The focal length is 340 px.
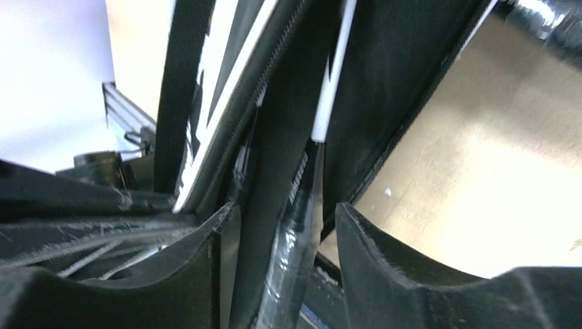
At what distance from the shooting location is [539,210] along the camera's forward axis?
0.181m

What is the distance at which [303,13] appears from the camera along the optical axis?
0.353 ft

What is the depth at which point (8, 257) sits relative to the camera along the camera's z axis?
4.72 inches

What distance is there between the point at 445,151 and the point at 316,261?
0.175 meters

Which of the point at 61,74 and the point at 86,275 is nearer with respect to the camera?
the point at 86,275

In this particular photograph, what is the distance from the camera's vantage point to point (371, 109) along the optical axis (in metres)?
0.170

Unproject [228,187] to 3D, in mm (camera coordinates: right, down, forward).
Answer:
(-28, 11, 157)

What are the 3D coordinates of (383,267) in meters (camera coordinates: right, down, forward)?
(0.021, 0.023, 0.077)

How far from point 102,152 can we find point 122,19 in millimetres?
233

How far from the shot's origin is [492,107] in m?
0.187

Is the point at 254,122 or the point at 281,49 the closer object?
the point at 281,49

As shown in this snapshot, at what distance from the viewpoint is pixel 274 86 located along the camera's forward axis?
132 millimetres

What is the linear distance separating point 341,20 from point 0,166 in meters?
0.140

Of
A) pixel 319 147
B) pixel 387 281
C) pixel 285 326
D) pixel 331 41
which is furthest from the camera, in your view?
pixel 285 326

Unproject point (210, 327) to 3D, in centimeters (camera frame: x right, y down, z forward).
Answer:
(-2.1, 4.3, 8.9)

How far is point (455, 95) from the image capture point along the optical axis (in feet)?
0.656

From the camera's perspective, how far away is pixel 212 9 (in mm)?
172

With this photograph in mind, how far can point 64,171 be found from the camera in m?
0.424

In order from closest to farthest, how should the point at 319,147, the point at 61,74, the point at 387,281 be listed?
the point at 387,281, the point at 319,147, the point at 61,74

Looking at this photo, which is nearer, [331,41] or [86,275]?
[331,41]

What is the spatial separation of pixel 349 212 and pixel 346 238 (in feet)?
0.049

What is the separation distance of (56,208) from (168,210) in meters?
0.044

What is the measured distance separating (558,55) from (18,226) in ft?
0.704
